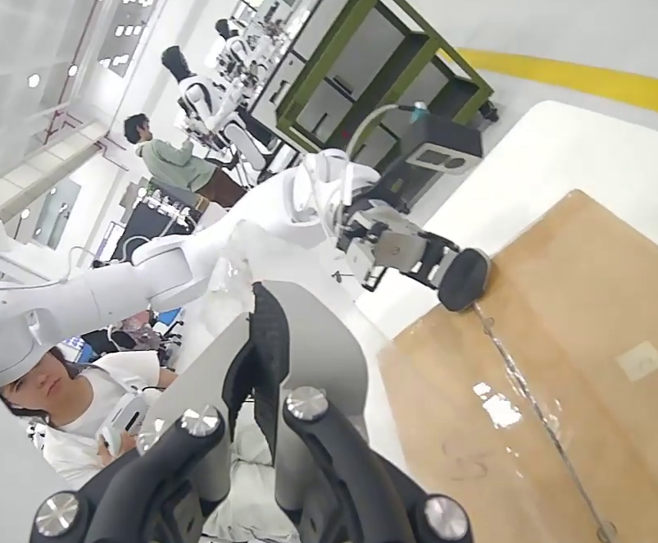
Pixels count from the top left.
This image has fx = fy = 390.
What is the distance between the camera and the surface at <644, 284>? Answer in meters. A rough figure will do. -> Approx. 0.27 meters.
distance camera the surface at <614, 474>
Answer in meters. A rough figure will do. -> Approx. 0.22 meters.
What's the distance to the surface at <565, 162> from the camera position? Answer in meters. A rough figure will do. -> Approx. 0.57 meters.
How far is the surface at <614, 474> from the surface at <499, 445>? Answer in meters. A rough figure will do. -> Approx. 0.07 meters.
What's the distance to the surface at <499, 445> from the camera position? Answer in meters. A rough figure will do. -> Approx. 0.28 meters.
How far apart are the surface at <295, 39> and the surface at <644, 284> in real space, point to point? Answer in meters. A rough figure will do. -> Approx. 1.94 meters.
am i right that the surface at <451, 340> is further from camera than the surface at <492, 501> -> Yep.
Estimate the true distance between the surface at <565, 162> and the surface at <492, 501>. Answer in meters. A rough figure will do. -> Approx. 0.48 meters.
